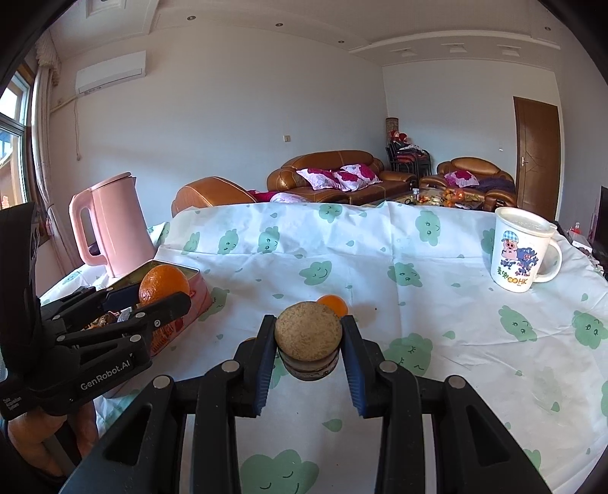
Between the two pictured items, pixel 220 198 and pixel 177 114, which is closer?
pixel 220 198

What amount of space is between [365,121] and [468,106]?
6.407 ft

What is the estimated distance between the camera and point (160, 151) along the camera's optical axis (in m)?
1.855

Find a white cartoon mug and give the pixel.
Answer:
[523,251]

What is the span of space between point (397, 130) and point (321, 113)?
186.2cm

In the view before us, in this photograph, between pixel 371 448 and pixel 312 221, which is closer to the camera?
pixel 371 448

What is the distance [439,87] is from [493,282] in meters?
4.551

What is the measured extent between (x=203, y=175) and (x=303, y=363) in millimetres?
2618

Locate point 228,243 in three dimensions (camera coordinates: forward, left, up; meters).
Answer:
(0.450, 0.157, 0.037)

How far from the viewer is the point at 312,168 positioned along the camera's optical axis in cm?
273.2

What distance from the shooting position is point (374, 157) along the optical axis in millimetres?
3772

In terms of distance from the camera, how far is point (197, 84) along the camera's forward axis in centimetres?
180.7

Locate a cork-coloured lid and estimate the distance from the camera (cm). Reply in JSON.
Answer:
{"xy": [308, 338], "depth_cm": 10.4}

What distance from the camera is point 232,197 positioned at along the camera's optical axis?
1.310 meters

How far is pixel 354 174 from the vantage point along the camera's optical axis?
280.9 centimetres

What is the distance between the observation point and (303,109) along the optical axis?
273.7 centimetres

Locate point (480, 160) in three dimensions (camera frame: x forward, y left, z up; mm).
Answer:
(2703, -2767, 1619)

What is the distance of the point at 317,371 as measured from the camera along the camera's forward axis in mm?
107
